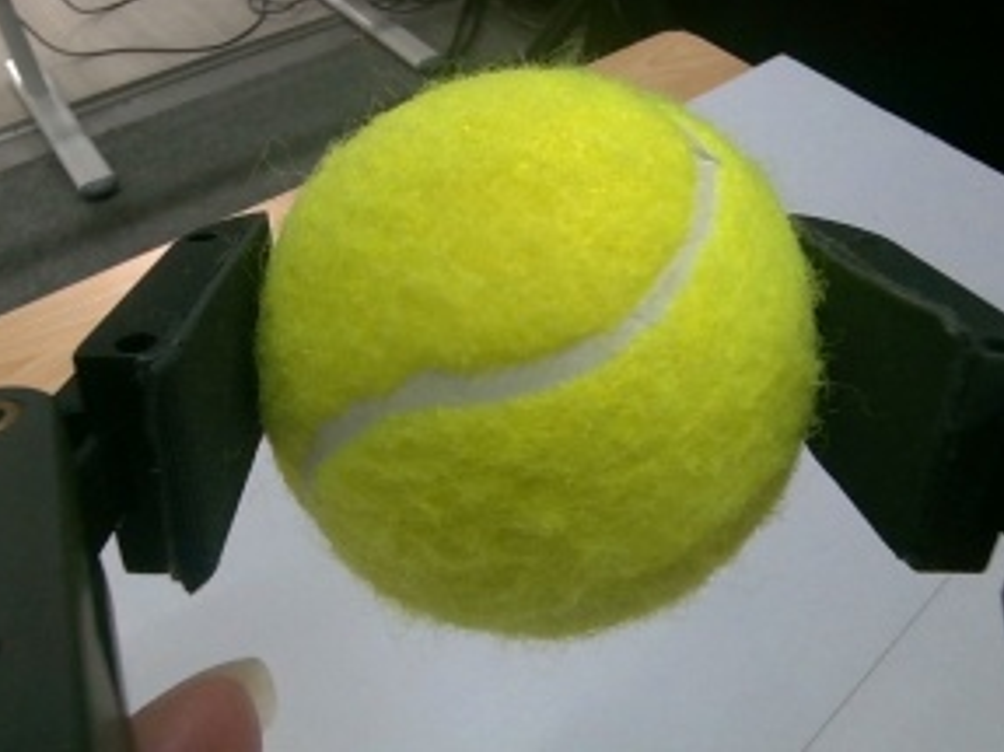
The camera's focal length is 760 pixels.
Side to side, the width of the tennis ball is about sixty-seven millimetres.
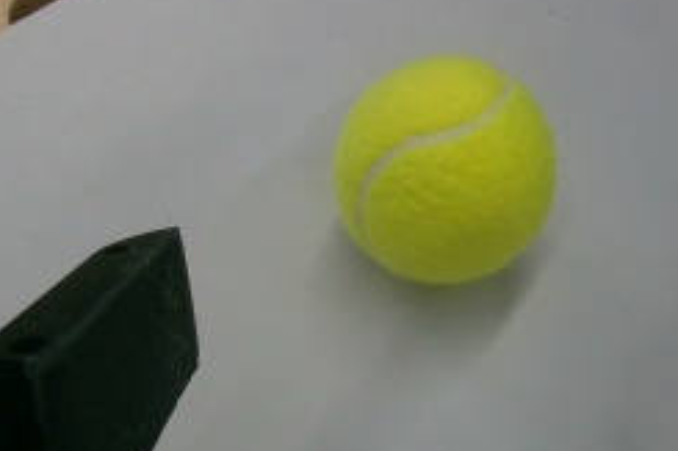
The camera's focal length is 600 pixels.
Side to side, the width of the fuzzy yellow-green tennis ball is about sixty-one millimetres.
